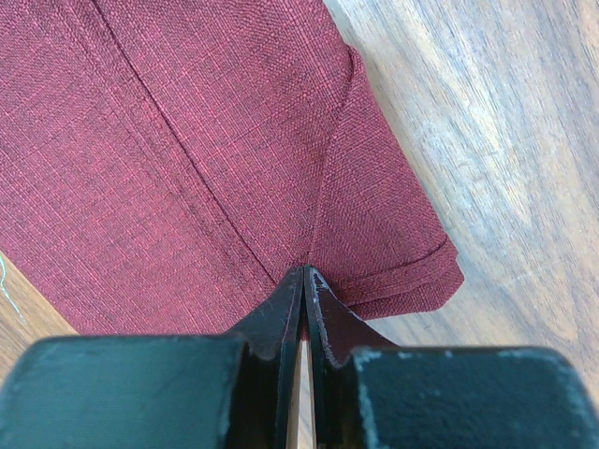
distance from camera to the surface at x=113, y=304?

It's 161 mm away.

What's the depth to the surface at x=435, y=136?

It's 130 mm away.

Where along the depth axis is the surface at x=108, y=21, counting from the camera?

Around 124 mm.

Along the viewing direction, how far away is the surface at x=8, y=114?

Roughly 139 mm from the viewpoint.

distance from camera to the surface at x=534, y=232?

Approximately 138 mm.

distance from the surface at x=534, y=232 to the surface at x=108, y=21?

Approximately 171 mm.

